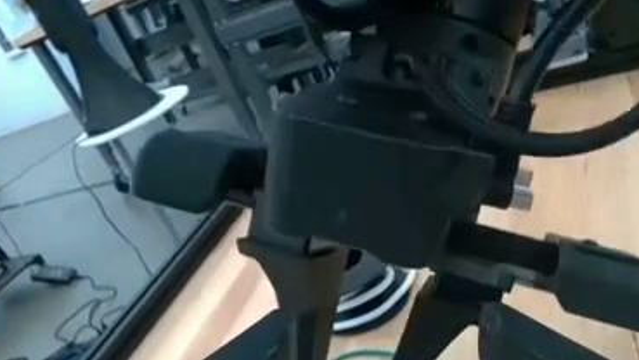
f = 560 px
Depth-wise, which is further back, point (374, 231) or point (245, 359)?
point (374, 231)
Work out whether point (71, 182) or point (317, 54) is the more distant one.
point (71, 182)
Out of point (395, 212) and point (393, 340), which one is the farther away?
point (393, 340)
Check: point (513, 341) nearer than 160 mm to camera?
yep
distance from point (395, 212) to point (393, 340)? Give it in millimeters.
206 mm
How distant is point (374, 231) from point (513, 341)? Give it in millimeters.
56 mm
